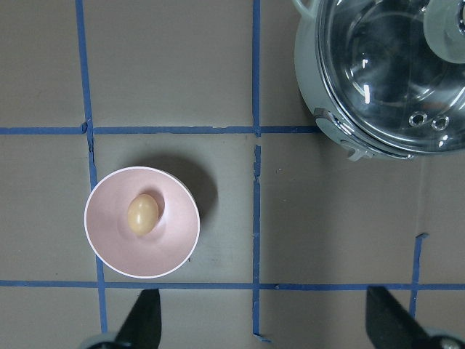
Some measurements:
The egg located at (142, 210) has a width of 4.9 cm.
